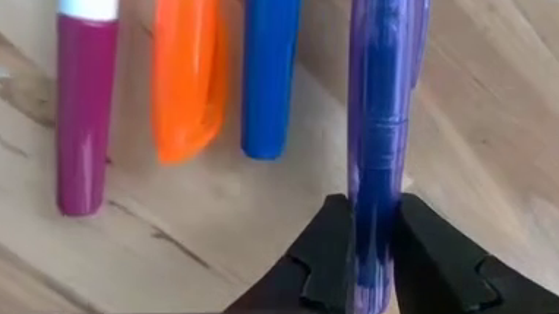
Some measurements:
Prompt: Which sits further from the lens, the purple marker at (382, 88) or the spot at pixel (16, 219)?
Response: The spot at pixel (16, 219)

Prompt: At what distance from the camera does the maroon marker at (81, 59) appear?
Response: 10.4 centimetres

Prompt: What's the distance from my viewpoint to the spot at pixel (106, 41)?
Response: 10.5 centimetres

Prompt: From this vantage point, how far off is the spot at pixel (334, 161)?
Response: 12.0 centimetres

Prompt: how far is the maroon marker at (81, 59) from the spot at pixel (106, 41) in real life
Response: 0.6 centimetres

